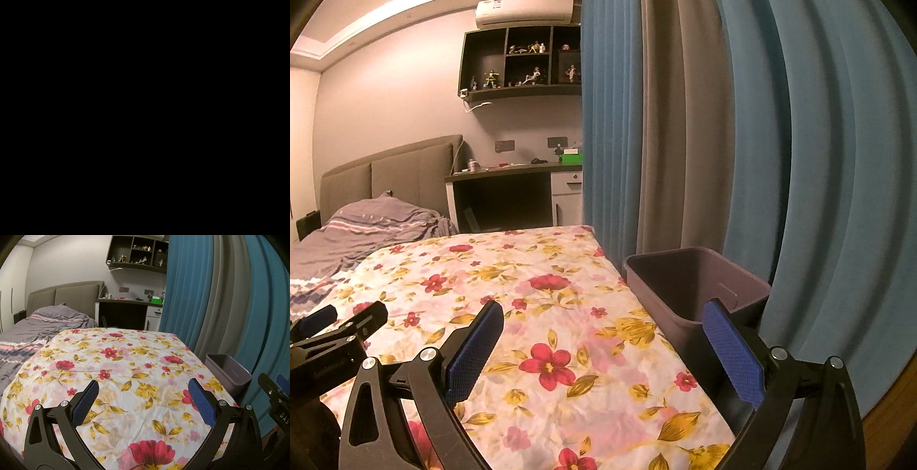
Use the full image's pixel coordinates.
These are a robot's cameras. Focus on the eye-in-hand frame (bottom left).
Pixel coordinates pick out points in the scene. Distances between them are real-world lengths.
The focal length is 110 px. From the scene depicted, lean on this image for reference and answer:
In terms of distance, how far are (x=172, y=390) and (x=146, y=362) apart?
0.516 ft

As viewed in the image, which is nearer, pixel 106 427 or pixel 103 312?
pixel 106 427

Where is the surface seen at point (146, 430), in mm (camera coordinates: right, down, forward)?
(7, 167, 184)

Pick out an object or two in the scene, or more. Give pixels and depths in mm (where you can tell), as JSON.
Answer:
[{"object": "grey striped quilt", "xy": [36, 331]}, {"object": "floral-covered table", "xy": [127, 372], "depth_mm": 350}, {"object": "dark desk", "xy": [125, 312], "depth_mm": 1628}, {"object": "grey plastic bin", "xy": [229, 372]}]

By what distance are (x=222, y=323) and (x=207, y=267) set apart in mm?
411

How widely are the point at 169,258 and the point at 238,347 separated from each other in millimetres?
1499

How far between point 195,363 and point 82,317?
4.970 feet

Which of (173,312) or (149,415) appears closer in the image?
(149,415)

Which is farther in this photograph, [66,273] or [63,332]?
[66,273]

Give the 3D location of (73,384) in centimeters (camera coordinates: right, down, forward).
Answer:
(-19.9, 9.6, 26.0)

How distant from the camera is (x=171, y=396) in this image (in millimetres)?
284

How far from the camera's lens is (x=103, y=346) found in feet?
1.601

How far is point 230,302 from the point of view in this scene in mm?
441

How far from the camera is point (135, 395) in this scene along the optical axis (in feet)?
0.888

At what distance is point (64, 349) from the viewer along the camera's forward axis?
1.316 ft

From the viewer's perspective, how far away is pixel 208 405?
0.223 ft

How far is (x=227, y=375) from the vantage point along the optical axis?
12.65 inches

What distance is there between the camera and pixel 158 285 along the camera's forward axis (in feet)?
5.930
